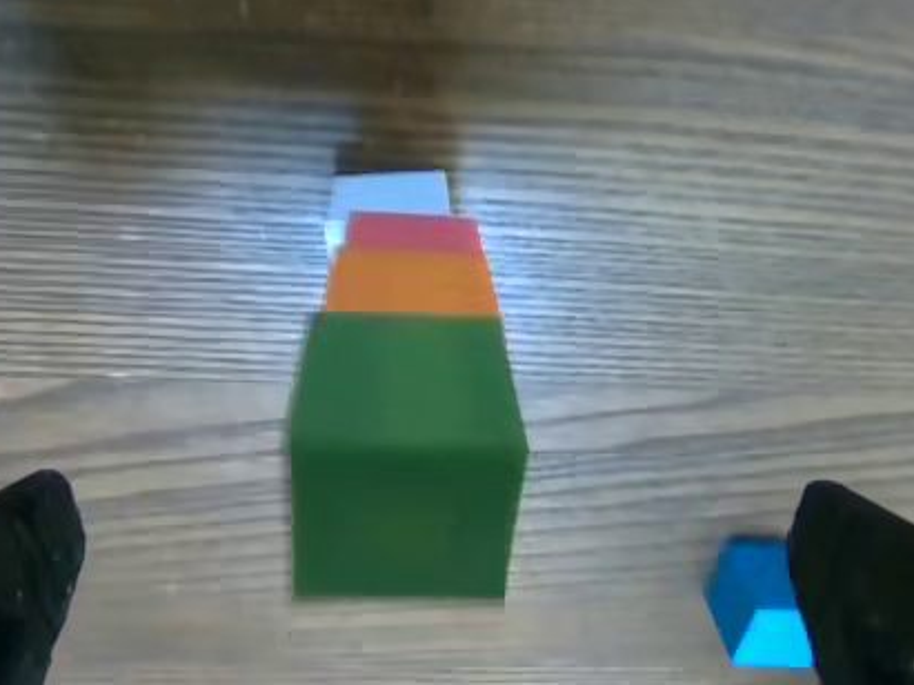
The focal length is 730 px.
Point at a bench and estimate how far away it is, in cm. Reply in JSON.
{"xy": [879, 130], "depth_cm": 16.9}
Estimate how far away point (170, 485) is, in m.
0.211
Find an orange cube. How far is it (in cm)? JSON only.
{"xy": [412, 283], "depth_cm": 10.8}
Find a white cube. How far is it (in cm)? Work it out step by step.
Location: (385, 194)
Edge pixels: (328, 212), (450, 203)
Size in pixels = sqrt((450 - 328)**2 + (212 - 203)**2) = 122 px
True size ~ 2.8 cm
Distance = focal length * true size / size in pixels = 730 * 2.8 / 122 = 16.8 cm
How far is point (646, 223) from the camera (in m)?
0.178
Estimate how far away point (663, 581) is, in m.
0.240
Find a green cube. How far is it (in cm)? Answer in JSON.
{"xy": [405, 452], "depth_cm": 7.9}
